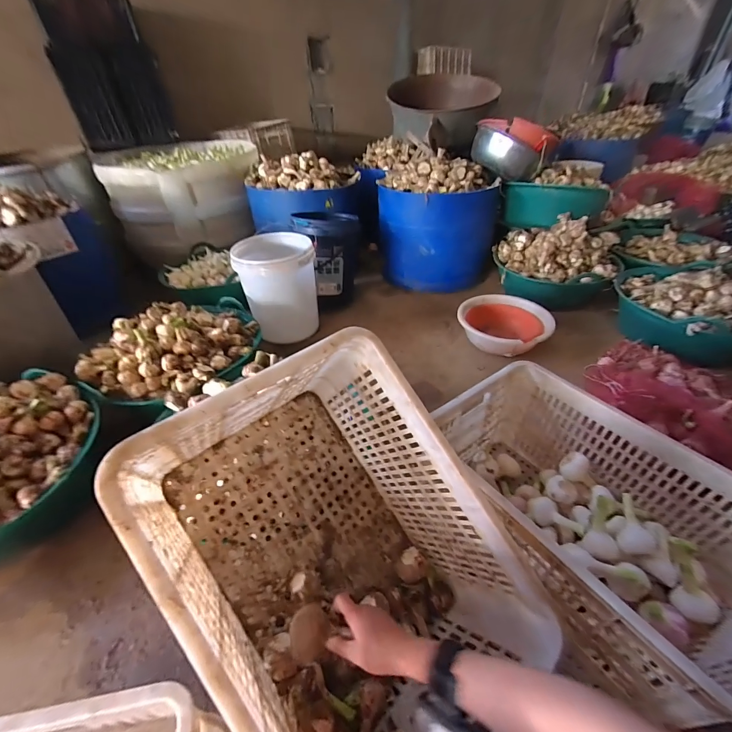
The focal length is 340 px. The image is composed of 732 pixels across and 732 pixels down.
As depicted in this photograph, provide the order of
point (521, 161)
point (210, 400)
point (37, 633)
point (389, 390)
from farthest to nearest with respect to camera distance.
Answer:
point (521, 161), point (37, 633), point (389, 390), point (210, 400)

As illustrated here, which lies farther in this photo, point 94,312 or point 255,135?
point 255,135

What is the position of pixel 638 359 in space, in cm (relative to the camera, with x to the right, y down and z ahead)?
(86.0, -2.0, 107.8)

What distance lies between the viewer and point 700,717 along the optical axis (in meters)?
0.40

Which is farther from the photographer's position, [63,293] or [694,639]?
[63,293]

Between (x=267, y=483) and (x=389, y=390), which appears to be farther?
(x=267, y=483)

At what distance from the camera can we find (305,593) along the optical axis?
1.828 feet

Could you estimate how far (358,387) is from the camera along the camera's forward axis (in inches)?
22.58

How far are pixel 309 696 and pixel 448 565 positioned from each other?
0.947 ft

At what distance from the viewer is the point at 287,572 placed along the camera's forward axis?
0.59 meters

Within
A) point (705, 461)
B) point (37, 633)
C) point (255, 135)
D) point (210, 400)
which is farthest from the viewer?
point (255, 135)

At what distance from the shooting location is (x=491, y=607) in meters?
0.57

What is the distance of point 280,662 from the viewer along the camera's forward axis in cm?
51.1

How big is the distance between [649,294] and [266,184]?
170.9 cm

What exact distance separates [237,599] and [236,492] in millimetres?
166

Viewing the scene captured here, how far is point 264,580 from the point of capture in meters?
0.58

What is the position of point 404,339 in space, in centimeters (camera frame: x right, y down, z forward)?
(14.6, -10.1, 129.9)

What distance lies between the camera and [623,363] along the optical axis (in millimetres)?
1109

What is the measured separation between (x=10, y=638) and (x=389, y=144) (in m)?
2.37

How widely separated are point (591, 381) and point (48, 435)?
1509 mm

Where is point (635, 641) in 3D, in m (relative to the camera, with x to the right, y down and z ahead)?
(0.340, 0.347, 0.430)

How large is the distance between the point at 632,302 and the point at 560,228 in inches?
17.48

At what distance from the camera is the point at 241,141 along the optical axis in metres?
2.09
